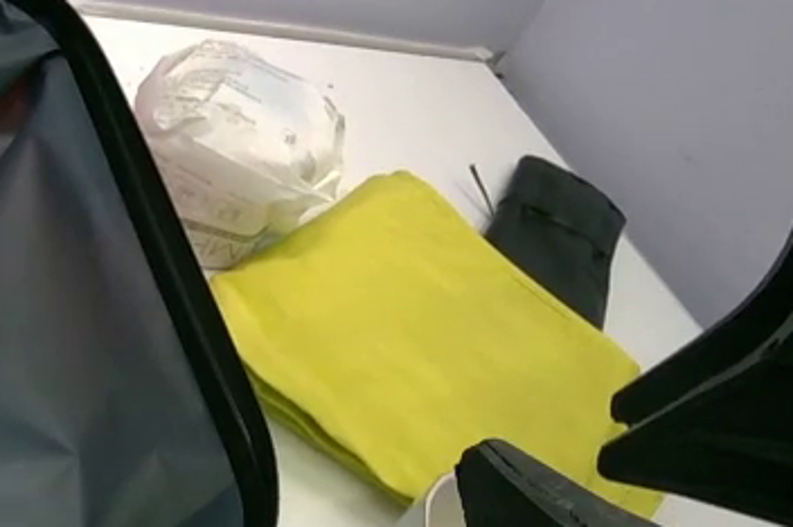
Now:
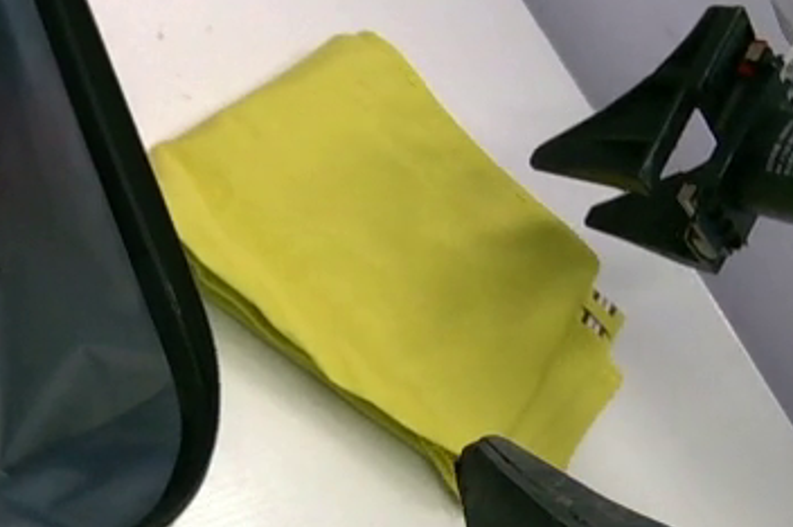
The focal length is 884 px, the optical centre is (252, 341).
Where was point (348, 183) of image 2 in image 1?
[391, 306]
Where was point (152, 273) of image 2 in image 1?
[214, 383]
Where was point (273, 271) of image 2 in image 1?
[325, 387]
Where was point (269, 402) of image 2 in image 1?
[327, 510]
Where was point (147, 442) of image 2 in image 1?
out of view
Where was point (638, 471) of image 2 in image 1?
out of view
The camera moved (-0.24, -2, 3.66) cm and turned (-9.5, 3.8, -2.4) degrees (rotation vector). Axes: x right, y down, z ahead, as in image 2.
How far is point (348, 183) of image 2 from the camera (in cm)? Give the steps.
Same point in image 1: (391, 306)
Lens distortion: small
Corrected for the turn = (391, 306) rotated by (9.5, -3.8, 2.4) degrees = (338, 163)
Disparity in y = 163 - 183 = -20 px
Pixels from centre = 163 - 341 = -178 px
Depth = (focal length × move down - pixels from centre × move ahead) / disparity = (884 × (-2) - (-178) × 3.66) / (-20) = (-1768 - (-651.48)) / (-20) = -1116.52 / (-20) = 55.8 cm
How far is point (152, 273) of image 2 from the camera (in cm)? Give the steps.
Same point in image 1: (214, 383)
Lens distortion: small
Corrected for the turn = (214, 383) rotated by (9.5, -3.8, 2.4) degrees = (156, 233)
Disparity in y = 233 - 273 = -40 px
Pixels from centre = 233 - 341 = -108 px
Depth = (focal length × move down - pixels from centre × move ahead) / disparity = (884 × (-2) - (-108) × 3.66) / (-40) = (-1768 - (-395.28)) / (-40) = -1372.72 / (-40) = 34.3 cm
